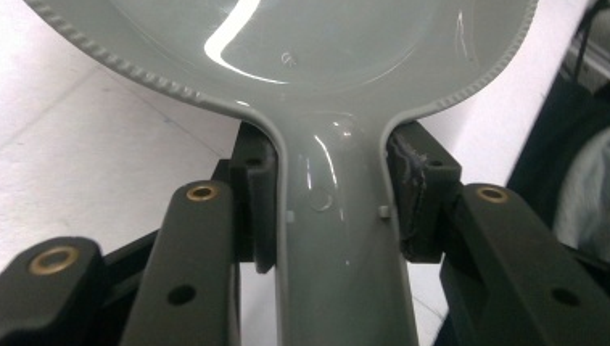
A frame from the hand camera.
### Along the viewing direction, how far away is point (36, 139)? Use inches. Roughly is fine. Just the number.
6

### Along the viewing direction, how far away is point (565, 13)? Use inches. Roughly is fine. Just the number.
9

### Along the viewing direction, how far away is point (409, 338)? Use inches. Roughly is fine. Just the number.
3

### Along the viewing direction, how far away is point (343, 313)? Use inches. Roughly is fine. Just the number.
3

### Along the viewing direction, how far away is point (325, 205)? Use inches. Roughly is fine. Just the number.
3

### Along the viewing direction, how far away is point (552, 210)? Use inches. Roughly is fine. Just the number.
11

